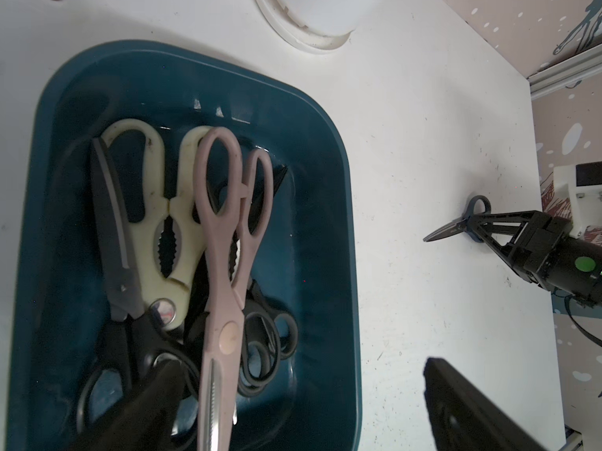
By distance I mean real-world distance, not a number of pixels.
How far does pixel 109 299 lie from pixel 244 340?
80mm

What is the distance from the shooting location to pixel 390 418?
0.28 metres

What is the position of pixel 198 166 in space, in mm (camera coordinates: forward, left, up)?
(151, 58, 32)

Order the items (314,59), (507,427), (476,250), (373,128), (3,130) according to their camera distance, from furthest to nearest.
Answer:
(476,250) → (373,128) → (314,59) → (3,130) → (507,427)

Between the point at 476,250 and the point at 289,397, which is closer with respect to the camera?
the point at 289,397

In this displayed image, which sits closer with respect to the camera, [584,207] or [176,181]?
[176,181]

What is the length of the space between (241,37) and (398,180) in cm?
22.2

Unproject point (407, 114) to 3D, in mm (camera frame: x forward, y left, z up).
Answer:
(348, -142, 139)

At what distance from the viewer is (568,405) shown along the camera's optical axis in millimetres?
568

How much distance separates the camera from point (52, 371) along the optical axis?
11.9 centimetres

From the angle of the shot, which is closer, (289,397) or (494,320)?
(289,397)

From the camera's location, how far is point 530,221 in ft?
0.98

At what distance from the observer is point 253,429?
19.8 cm

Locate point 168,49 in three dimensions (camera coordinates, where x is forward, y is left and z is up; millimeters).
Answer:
(134, 68, 84)

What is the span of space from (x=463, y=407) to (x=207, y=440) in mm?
134

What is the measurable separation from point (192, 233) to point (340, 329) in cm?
11.7

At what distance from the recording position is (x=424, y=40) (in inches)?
15.34

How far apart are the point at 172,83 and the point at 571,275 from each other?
15.56 inches

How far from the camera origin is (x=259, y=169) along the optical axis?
22.2 cm

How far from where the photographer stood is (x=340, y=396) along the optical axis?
184 millimetres

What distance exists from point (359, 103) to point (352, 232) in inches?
7.17

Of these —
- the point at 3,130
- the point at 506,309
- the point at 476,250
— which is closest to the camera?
the point at 3,130

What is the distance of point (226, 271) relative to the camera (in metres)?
0.16
